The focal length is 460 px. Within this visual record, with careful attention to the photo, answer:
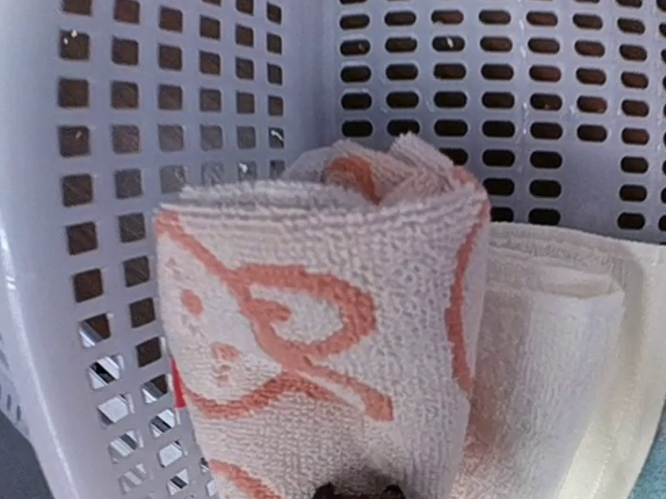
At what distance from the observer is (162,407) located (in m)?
0.11

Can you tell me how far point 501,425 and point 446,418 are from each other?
0.03 meters

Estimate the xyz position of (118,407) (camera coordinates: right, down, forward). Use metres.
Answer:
(-0.053, 0.039, 0.101)

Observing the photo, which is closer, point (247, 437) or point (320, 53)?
point (247, 437)

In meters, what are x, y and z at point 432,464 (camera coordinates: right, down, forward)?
(0.019, 0.042, 0.082)

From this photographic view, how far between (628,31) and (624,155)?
45 millimetres

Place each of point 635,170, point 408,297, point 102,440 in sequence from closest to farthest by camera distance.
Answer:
point 408,297
point 102,440
point 635,170

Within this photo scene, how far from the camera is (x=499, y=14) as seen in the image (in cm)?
13.6

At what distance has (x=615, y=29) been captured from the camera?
12.4cm

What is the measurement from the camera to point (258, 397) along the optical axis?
0.285ft

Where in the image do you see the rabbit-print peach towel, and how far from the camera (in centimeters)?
(318, 316), 7.6 centimeters

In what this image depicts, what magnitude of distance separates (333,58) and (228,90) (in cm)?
4.7

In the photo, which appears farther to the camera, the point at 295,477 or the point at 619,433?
the point at 619,433

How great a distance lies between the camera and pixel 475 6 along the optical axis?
137 mm

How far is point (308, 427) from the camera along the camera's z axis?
0.276 feet

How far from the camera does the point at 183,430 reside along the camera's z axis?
0.390 ft

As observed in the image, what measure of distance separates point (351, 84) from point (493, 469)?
129mm

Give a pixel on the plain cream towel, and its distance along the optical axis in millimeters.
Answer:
(577, 385), 99 millimeters

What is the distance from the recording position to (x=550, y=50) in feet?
0.44
